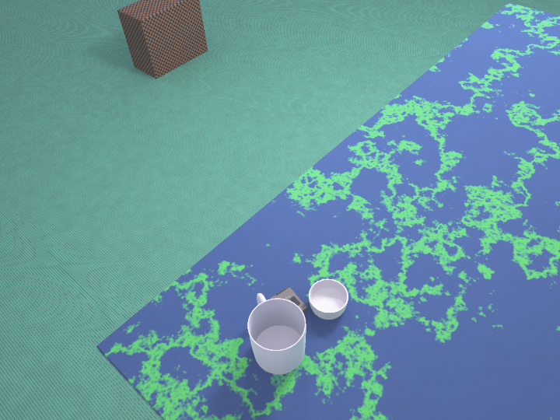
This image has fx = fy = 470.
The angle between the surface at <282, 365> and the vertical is 2°.
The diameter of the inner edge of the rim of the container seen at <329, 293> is 0.070 metres.
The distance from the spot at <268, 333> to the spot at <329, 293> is 0.143 metres.
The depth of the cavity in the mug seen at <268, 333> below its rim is 0.088 metres.
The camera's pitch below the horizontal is 47°.
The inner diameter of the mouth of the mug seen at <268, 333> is 0.094 metres.
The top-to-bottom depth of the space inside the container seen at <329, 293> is 0.024 metres.
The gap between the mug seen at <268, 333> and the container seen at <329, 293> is 0.047 metres.
